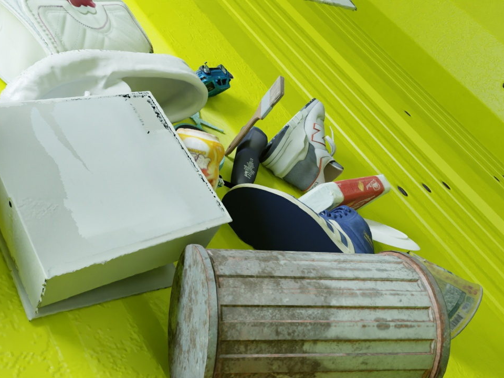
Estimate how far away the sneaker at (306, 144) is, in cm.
81.9
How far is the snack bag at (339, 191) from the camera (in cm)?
75.6
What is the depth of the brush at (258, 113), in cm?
66.8
